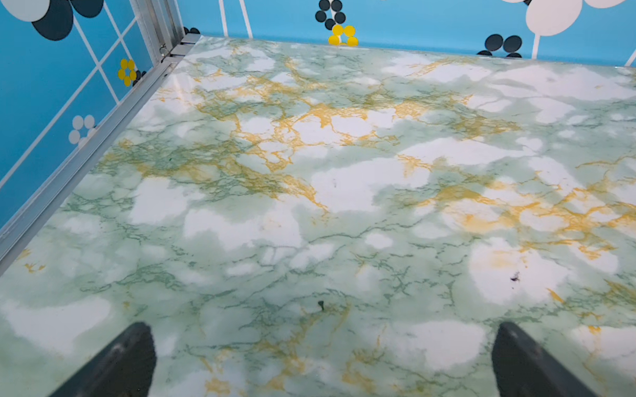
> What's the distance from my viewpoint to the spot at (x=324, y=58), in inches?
15.6 in
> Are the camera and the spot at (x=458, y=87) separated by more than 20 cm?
yes
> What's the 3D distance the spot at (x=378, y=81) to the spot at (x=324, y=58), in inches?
3.0 in
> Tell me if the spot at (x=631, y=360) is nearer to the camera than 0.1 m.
no
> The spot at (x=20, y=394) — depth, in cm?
19.9 cm
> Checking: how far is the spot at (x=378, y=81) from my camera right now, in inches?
14.3 in
